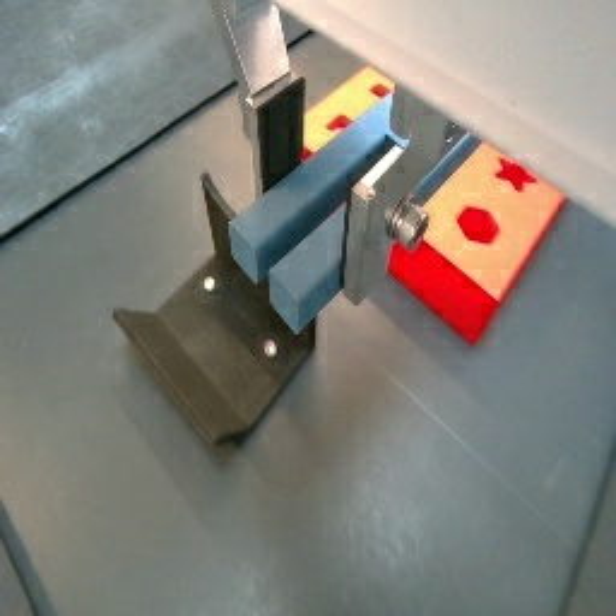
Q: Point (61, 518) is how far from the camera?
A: 25.4cm
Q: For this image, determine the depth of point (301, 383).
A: 30.1cm
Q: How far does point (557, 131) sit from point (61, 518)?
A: 31.0cm
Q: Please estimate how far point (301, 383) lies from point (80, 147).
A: 31.3cm
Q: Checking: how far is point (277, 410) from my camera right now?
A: 29.1cm
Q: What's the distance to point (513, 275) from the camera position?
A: 29.0cm
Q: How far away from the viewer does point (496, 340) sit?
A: 31.9cm
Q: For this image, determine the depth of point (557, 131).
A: 5.9cm
